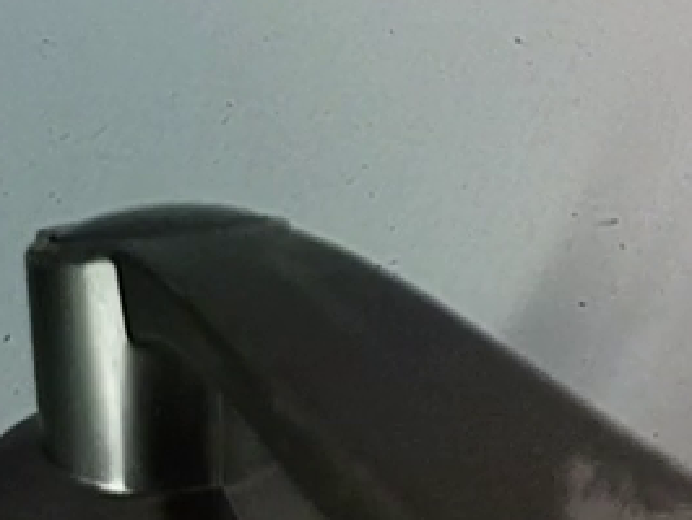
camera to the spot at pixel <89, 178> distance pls I'd estimate 292 mm.
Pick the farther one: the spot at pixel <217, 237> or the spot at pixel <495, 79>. The spot at pixel <495, 79> is farther.
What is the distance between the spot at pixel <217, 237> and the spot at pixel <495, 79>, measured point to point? It's about 224 mm.
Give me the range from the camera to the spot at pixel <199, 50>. Maybe 304 mm.
